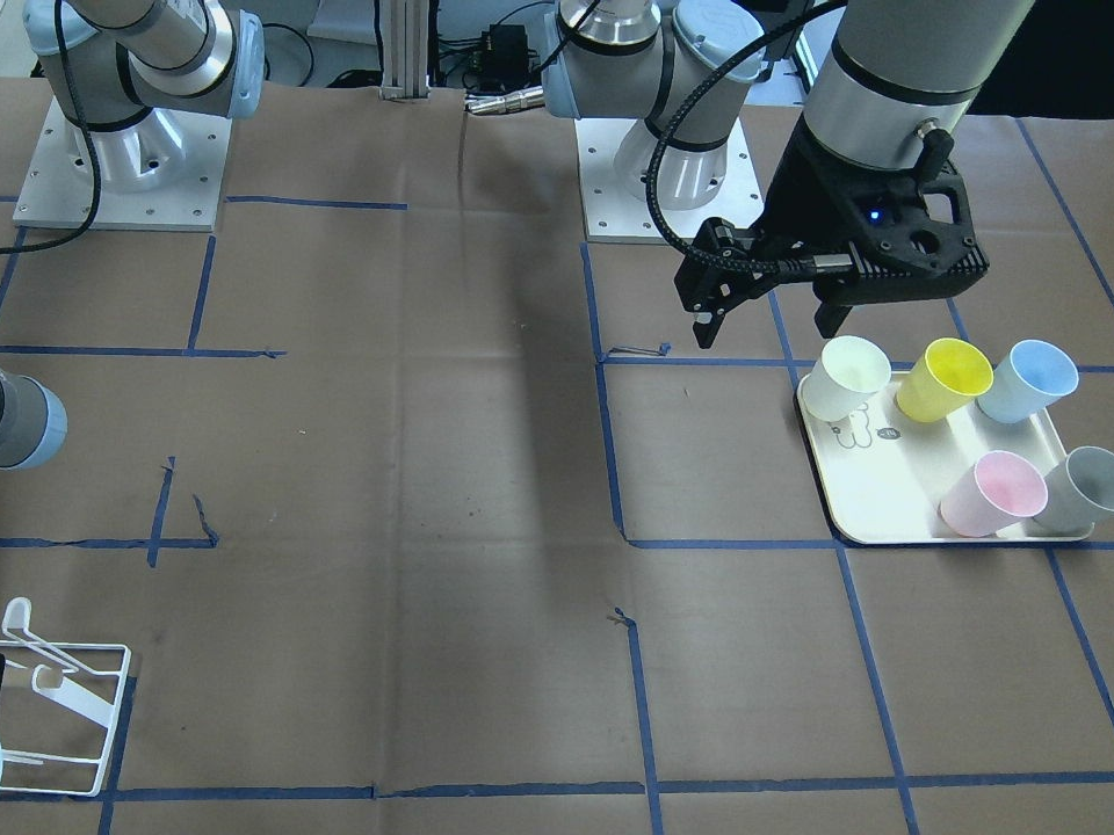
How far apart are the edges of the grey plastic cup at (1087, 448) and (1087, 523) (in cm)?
8.3
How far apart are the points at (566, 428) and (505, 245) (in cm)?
28.1
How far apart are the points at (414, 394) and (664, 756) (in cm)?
46.4
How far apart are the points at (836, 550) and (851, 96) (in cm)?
59.5
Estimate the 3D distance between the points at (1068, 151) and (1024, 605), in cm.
77.2
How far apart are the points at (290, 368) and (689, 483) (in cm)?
48.0
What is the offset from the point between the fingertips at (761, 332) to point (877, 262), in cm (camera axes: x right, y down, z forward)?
-0.8, -1.5, -17.9
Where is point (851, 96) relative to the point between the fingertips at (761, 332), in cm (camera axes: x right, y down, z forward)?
-2.3, -9.6, -18.2
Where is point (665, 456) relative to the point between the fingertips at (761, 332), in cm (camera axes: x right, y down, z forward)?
1.5, 10.3, 33.6
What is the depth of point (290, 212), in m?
1.076
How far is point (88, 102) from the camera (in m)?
0.960
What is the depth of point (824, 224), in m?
0.454
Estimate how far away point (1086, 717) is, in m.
0.799
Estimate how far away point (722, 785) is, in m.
0.751
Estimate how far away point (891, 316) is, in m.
1.037
